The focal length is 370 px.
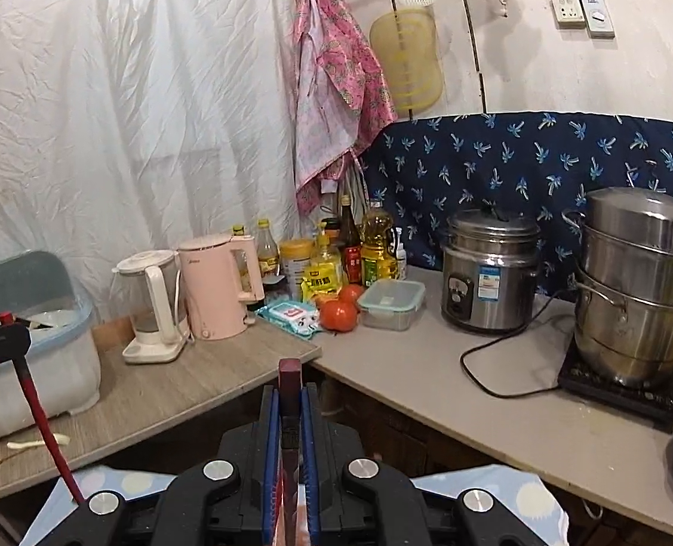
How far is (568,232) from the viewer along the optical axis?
87.0 cm

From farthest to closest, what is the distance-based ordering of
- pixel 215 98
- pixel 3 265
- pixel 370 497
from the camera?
pixel 215 98, pixel 3 265, pixel 370 497

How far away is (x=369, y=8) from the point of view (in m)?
1.159

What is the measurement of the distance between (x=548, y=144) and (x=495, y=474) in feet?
2.641

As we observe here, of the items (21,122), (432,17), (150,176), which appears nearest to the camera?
(21,122)

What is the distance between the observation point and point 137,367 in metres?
0.717

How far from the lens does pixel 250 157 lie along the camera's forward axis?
3.415 ft

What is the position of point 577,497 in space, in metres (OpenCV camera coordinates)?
(0.382, 0.322, 0.396)

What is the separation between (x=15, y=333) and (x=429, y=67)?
4.299ft

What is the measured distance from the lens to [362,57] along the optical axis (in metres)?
1.113

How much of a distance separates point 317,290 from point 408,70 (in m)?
0.845

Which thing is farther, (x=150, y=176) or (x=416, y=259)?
(x=416, y=259)

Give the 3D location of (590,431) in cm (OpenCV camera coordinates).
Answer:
(44.4, 25.1, 47.9)

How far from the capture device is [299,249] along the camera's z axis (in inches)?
40.40

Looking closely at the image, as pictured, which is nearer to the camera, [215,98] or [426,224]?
[215,98]

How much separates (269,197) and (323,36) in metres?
0.601

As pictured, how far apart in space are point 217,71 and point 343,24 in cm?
49.6

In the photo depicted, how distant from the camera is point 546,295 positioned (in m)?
1.008

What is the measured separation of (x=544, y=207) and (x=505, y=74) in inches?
16.73

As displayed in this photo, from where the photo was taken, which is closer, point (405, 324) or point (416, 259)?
point (405, 324)

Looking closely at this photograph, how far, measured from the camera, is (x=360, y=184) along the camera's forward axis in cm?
128.5

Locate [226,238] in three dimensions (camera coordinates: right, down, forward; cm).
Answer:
(-25.3, -8.3, 82.7)

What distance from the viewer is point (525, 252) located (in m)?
0.758
